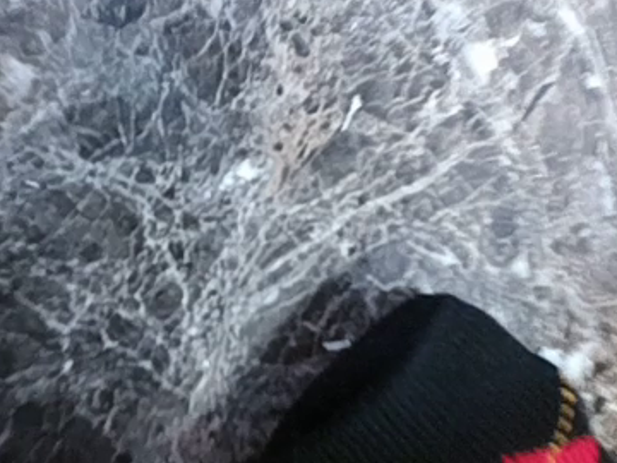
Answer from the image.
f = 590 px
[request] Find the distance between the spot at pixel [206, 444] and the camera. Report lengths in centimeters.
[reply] around 11.2 centimeters
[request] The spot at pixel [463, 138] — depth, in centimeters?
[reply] around 13.6 centimeters
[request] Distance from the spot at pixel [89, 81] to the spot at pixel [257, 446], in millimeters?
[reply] around 83 millimeters
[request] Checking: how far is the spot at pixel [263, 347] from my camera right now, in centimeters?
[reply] around 11.7 centimeters
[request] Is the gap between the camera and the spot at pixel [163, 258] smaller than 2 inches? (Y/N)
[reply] N
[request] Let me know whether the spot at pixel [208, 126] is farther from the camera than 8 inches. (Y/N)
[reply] N
